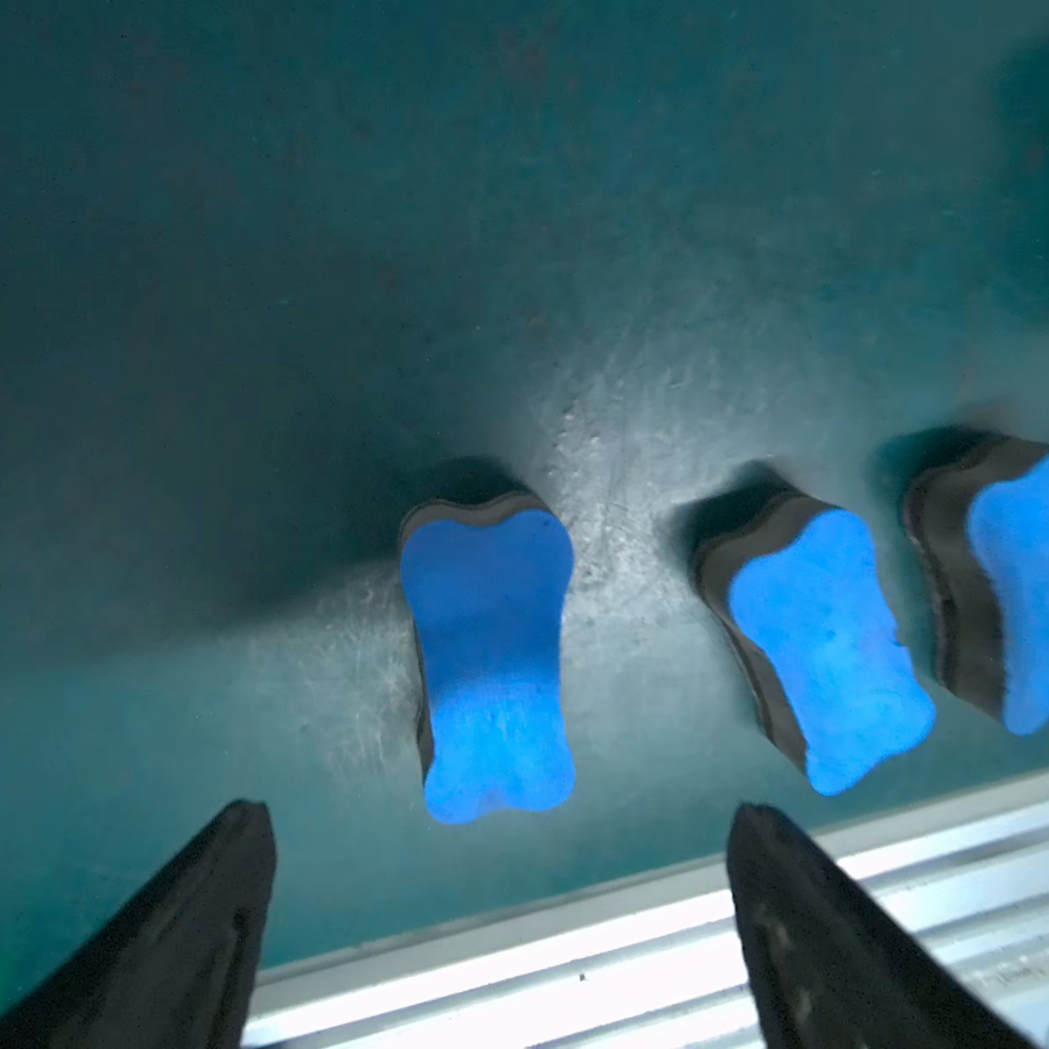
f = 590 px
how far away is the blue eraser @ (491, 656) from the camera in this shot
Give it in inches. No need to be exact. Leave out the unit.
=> 5
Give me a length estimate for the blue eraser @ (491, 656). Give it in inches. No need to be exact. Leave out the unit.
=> 3
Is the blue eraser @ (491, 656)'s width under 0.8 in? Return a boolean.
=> False
